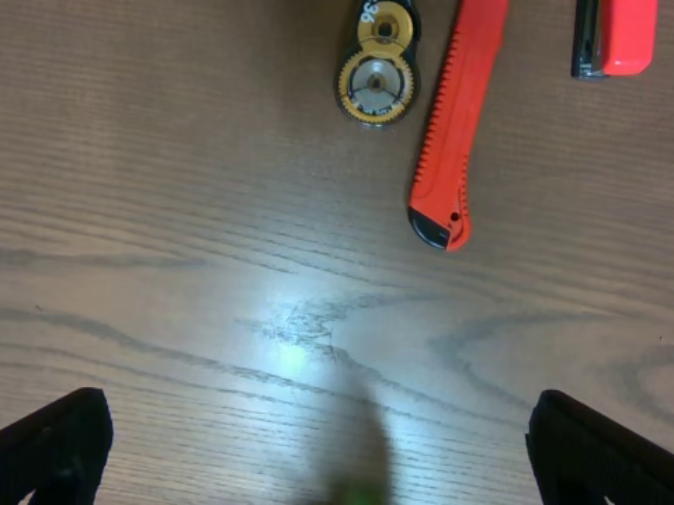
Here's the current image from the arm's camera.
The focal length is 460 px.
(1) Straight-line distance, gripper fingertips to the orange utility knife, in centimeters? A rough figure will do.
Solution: The gap is 19 centimetres.
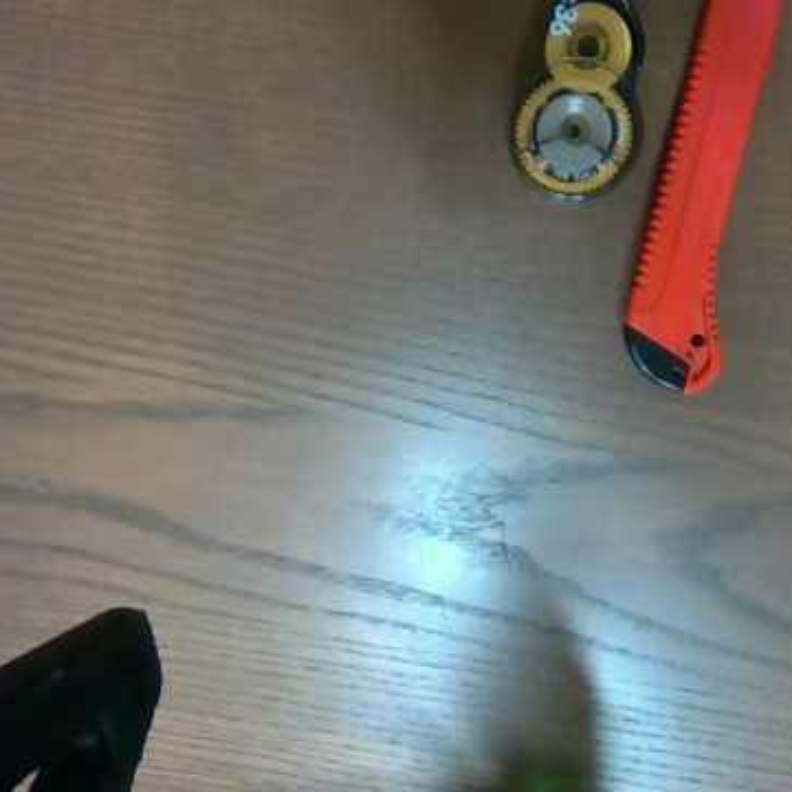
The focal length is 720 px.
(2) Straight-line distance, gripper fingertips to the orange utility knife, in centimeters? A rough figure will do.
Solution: The gap is 19 centimetres.
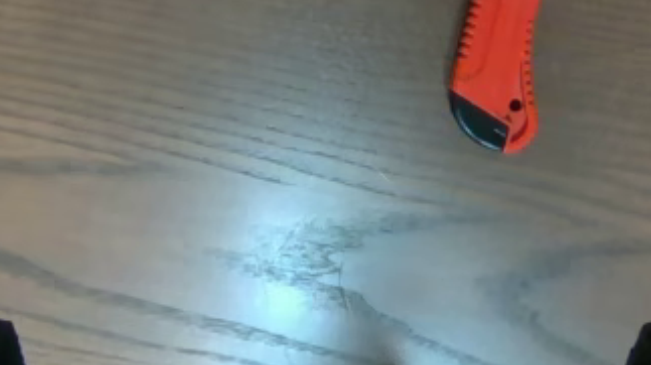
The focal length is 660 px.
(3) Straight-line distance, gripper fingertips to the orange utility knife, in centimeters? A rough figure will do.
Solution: The gap is 19 centimetres.
